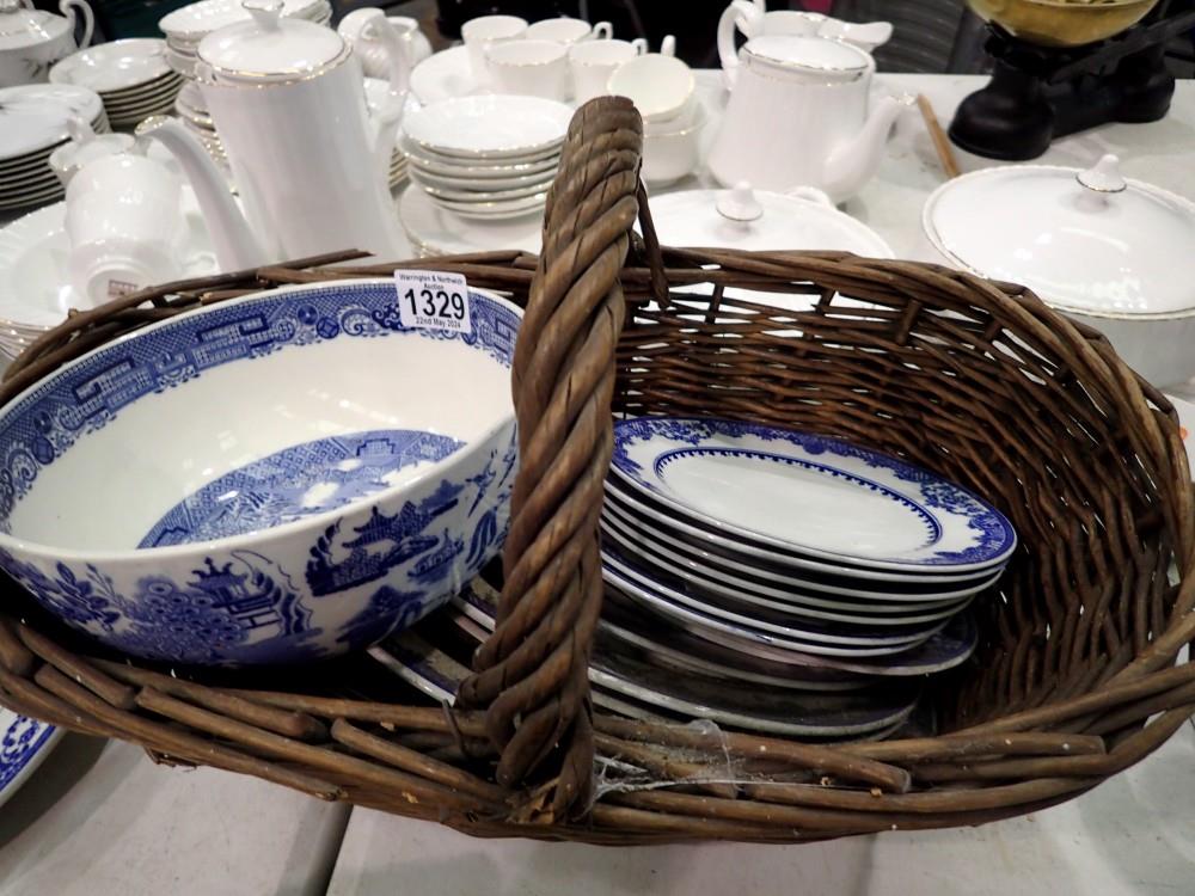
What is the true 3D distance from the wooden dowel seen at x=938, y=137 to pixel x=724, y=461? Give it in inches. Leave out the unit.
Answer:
18.7
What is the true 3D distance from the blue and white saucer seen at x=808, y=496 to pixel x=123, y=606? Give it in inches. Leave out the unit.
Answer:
10.9
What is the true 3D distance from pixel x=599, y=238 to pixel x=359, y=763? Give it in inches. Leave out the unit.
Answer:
6.6
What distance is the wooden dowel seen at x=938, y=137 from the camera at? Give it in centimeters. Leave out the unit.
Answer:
80.1
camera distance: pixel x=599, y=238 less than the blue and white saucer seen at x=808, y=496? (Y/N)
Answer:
Y
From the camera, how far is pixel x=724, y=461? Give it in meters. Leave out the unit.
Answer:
0.460
